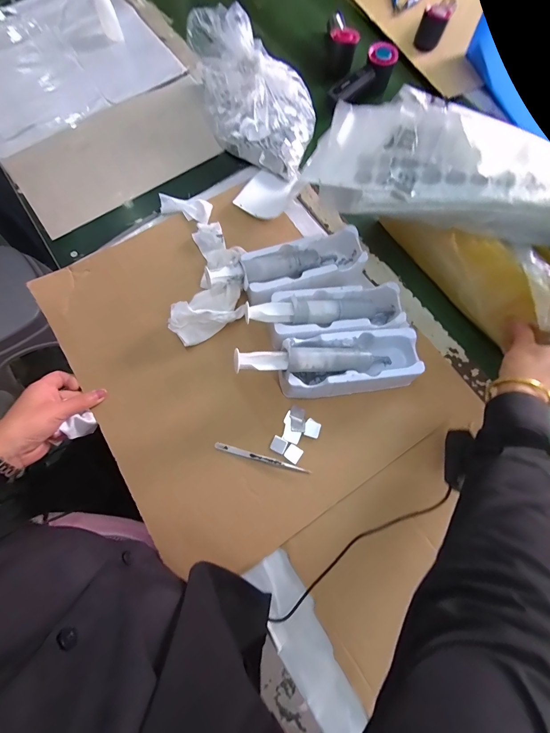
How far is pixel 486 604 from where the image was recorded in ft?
0.722

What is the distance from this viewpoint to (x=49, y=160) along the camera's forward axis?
588 mm

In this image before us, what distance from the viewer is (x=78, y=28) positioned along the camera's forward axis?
67.2cm

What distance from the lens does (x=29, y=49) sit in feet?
2.181

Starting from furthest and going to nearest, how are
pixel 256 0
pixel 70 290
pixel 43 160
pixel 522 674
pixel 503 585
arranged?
pixel 256 0, pixel 43 160, pixel 70 290, pixel 503 585, pixel 522 674

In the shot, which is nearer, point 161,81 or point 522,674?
point 522,674

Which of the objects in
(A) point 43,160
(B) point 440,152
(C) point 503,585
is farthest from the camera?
(A) point 43,160

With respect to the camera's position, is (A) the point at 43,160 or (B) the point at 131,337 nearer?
(B) the point at 131,337

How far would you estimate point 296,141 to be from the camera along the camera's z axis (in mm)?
543

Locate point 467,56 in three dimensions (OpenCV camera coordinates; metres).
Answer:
(0.419, -0.677, 0.684)

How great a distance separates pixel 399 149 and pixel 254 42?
347 mm

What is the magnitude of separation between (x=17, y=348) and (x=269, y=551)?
2.709 feet

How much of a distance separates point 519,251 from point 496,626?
1.348ft

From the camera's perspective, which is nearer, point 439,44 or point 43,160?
point 43,160

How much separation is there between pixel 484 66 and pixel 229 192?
2.094ft

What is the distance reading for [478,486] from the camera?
29.8 cm

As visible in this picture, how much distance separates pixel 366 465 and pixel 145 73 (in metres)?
0.864

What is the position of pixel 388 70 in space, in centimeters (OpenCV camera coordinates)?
(22.7, -59.1, 62.5)

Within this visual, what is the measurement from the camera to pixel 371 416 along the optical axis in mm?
438

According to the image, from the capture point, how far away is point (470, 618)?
0.710ft

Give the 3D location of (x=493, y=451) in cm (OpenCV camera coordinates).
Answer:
(21.9, 8.5, 31.5)

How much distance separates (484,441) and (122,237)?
593mm

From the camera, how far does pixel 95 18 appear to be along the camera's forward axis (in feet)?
2.195
